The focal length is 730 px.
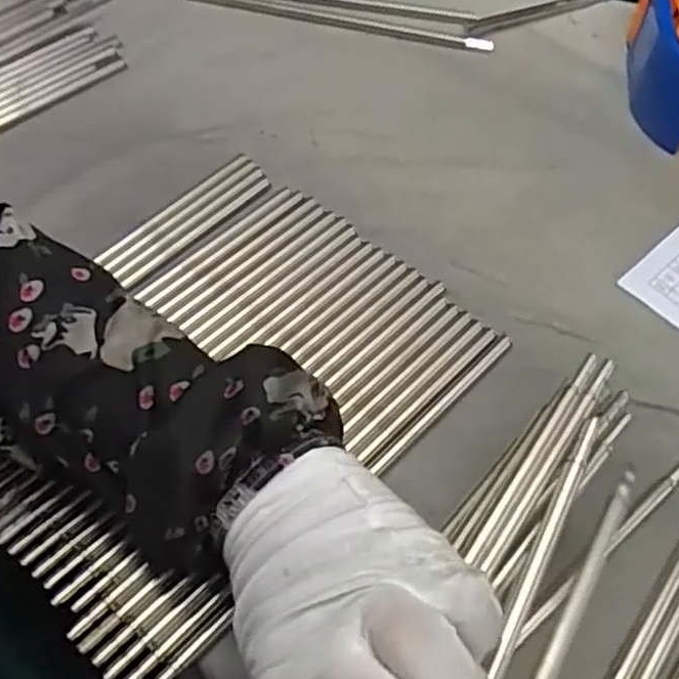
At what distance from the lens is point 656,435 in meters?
0.339

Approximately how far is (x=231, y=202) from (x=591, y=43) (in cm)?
29.9

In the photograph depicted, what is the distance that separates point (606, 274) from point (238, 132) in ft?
0.814

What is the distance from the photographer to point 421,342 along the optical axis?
378 mm

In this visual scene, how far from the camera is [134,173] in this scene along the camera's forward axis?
46.0cm

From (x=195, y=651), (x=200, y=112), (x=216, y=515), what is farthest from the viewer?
(x=200, y=112)

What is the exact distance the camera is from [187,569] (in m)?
0.308

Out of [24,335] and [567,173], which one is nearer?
[24,335]

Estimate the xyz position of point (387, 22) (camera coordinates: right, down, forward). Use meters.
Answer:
(0.037, -0.239, 0.558)

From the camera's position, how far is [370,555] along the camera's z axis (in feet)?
0.734

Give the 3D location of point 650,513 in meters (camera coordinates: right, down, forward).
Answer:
(0.140, 0.078, 0.319)

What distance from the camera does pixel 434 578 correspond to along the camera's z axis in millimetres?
211

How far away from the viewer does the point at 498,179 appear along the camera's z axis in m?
0.452

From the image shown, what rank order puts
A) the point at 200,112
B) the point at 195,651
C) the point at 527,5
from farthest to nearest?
the point at 527,5
the point at 200,112
the point at 195,651

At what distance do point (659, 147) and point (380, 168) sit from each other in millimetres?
182

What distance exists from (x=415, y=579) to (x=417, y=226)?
0.863 feet

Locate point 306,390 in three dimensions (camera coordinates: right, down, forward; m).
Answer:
(-0.012, 0.020, 0.279)

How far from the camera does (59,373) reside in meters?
0.269

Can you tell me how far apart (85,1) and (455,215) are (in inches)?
13.73

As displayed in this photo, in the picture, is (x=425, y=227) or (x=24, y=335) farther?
(x=425, y=227)

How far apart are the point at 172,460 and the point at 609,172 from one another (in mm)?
337

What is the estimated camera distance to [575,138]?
18.58 inches

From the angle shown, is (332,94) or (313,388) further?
(332,94)
